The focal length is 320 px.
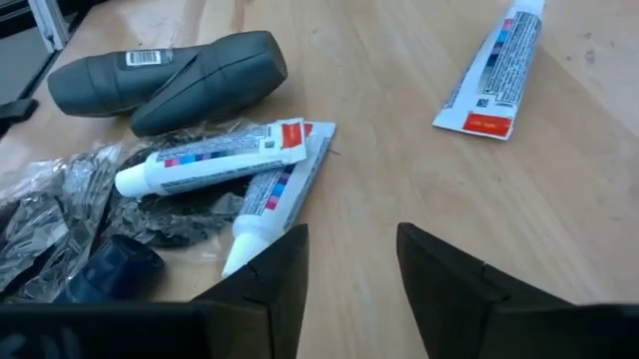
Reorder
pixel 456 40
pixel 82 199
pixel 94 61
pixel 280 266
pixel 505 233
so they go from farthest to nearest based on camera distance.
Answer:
pixel 94 61
pixel 456 40
pixel 82 199
pixel 505 233
pixel 280 266

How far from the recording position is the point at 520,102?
0.166 m

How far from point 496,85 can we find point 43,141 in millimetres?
337

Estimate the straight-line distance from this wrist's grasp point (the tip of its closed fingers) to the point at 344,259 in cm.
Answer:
3.5

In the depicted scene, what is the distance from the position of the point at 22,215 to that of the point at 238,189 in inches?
4.86

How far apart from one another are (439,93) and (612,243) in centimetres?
10.7

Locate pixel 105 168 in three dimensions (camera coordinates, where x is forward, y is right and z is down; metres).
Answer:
(0.194, -0.130, -0.008)

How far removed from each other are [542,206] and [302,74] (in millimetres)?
167

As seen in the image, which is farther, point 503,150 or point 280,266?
point 503,150

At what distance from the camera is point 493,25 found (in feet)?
0.681

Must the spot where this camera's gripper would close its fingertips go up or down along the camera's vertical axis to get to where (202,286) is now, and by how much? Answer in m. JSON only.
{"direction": "down", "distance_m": 0.030}

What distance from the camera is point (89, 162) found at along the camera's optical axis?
0.659 ft

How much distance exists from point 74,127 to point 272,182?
22.0 centimetres

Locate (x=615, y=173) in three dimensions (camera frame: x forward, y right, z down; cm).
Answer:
(13.3, 12.2, -0.4)

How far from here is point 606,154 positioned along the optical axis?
0.139m

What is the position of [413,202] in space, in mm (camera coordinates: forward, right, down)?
(148, 43, 10)

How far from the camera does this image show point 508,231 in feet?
0.427

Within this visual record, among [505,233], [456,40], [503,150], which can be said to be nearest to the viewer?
[505,233]

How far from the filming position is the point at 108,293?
13.5 cm

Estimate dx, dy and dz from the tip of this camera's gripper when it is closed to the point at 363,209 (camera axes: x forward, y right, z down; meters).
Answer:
(0.044, 0.010, -0.005)

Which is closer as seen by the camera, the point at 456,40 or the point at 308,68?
the point at 456,40

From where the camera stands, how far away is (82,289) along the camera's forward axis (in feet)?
0.439

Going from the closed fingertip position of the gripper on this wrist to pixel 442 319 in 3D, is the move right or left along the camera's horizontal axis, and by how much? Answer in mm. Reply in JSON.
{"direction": "right", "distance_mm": 18}

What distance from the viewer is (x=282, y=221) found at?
0.141 metres

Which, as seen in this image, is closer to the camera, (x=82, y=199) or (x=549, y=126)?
(x=549, y=126)

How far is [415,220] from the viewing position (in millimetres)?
143

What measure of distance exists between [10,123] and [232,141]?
0.907ft
